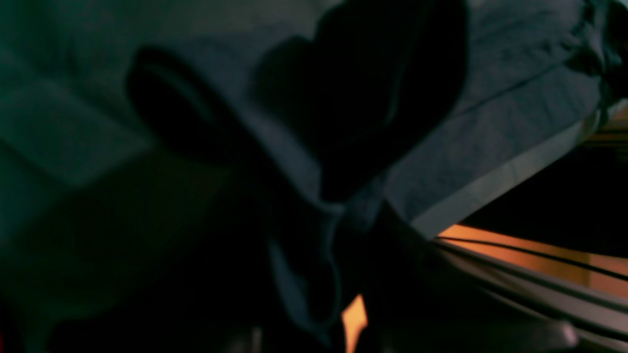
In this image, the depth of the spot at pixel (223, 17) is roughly 13.1 cm.
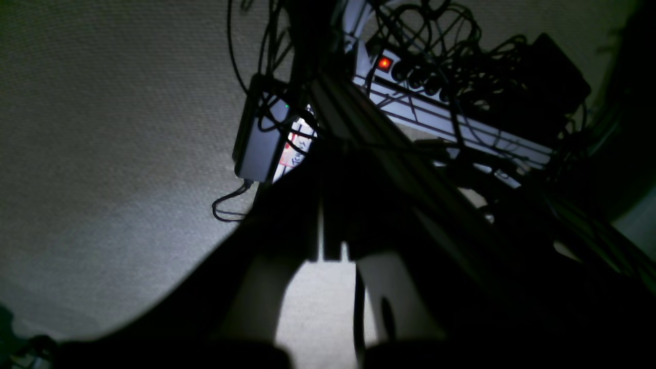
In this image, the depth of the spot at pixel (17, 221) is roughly 65.6 cm.
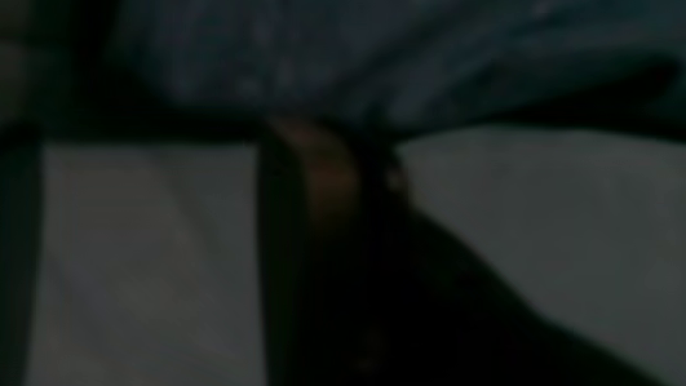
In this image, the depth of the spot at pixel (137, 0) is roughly 17.9 cm.
